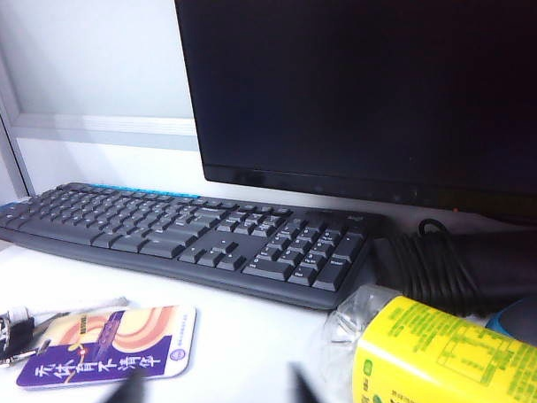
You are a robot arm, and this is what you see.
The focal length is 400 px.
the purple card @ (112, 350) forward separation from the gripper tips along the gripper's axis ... 13.0 cm.
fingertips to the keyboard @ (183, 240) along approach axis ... 24.8 cm.
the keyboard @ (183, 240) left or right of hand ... Left.
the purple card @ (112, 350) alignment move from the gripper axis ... Left 9.8 cm, then down 15.4 cm.
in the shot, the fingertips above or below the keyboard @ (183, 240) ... Below.
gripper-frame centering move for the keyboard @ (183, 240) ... Left 6.8 cm, then down 14.2 cm.
